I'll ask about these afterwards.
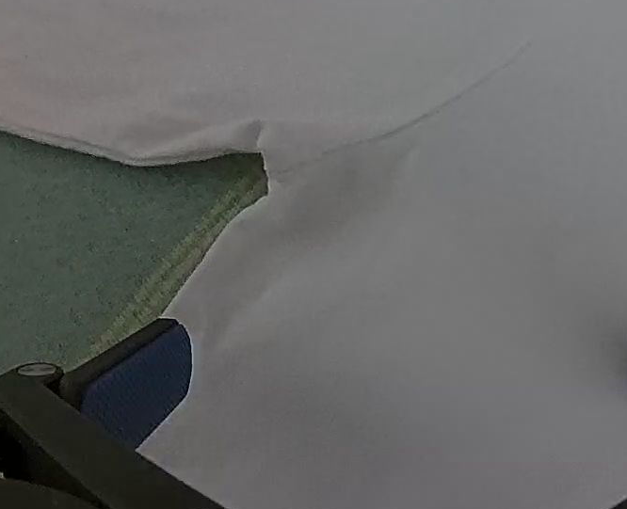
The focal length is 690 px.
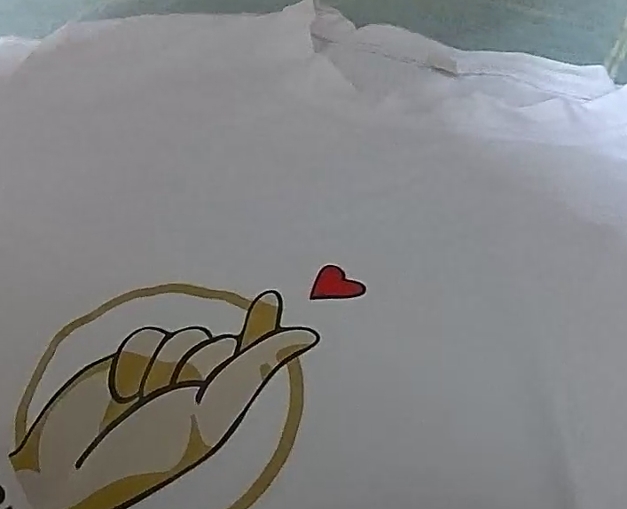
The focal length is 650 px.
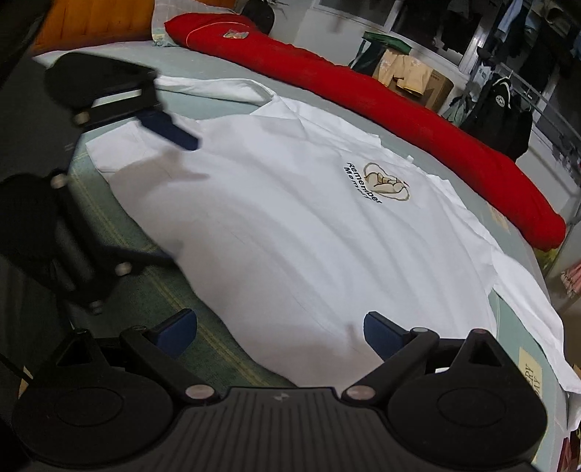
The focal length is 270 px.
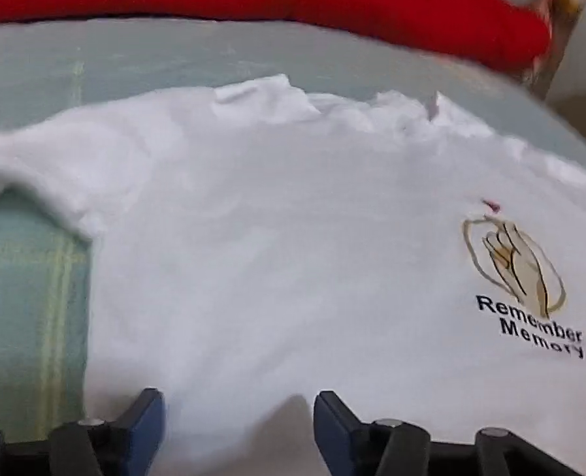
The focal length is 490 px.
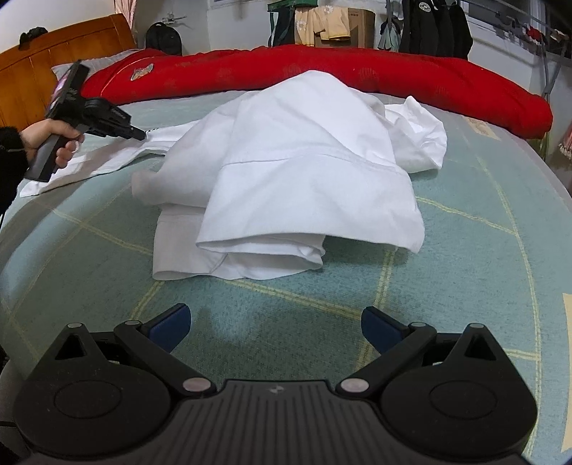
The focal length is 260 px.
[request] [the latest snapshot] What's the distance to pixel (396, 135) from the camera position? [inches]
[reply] 8.5
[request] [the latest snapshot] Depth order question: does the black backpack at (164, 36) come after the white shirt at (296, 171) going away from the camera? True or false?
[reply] true
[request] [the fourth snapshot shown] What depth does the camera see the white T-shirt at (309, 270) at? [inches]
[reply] 8.5
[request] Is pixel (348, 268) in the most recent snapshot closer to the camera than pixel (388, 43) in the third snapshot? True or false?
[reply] true
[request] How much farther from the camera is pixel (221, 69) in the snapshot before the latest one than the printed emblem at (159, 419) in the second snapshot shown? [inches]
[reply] 10.5
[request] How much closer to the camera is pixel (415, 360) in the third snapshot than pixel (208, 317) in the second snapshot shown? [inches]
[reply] 4.5
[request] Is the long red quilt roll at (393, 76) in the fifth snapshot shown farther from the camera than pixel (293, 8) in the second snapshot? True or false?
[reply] true
